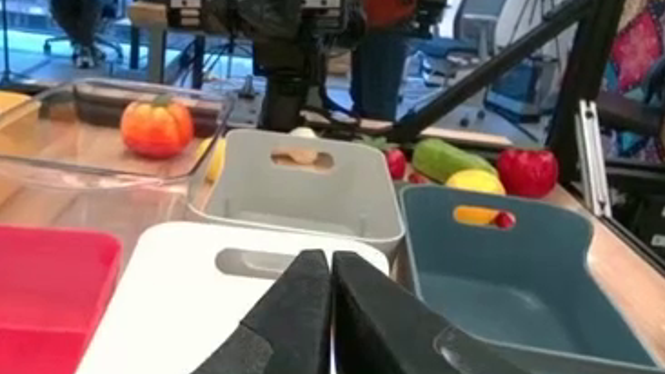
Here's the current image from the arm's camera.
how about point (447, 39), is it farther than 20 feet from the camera No.
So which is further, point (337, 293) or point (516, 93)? Point (516, 93) is the farther one.
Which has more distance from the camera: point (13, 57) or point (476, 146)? Point (13, 57), by depth.
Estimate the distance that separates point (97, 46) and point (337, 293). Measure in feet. My estimate is 12.4 feet.
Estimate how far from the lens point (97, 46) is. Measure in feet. Around 11.4 feet.
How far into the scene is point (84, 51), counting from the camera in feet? Close to 11.3 feet.
